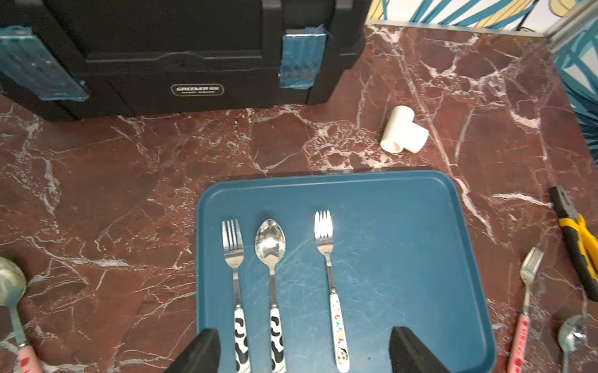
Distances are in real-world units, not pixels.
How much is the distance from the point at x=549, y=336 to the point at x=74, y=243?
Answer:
Somewhere around 65 cm.
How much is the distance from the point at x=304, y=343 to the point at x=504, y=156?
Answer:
Somewhere around 45 cm.
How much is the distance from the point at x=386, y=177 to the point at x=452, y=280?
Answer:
Somewhere around 17 cm.
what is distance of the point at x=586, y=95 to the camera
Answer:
Around 53 cm.
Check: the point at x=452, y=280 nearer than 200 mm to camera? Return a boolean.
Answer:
False
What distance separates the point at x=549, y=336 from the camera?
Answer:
The point at x=549, y=336 sits about 35 cm away.
